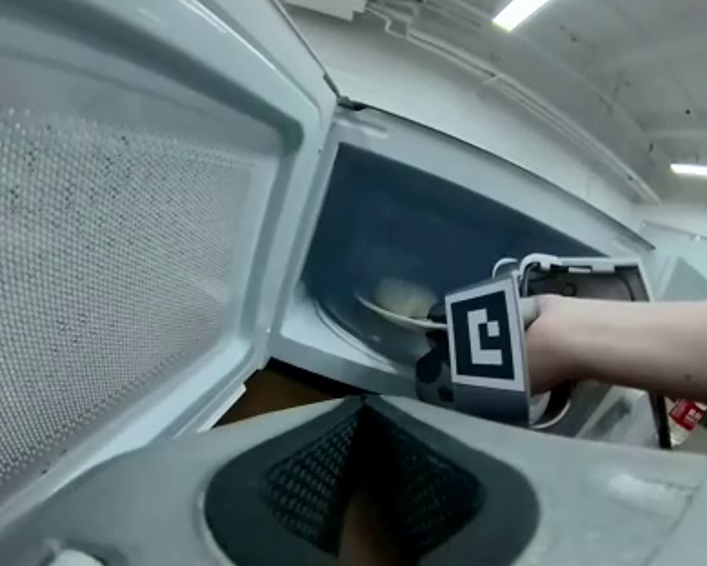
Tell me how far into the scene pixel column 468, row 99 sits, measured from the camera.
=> 2.89 metres
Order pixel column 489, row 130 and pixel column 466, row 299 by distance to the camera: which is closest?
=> pixel column 466, row 299
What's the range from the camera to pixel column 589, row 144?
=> 2.78 metres
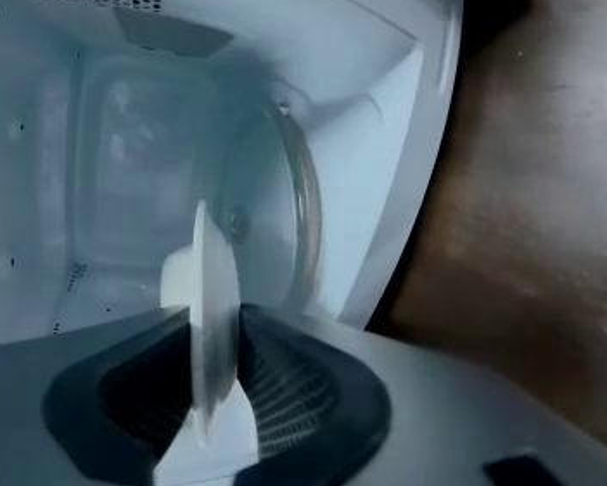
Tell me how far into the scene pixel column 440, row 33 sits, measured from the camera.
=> 0.09 metres
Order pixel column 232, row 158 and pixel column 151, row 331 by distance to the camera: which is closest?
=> pixel column 151, row 331
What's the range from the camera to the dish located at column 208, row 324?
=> 0.10 metres
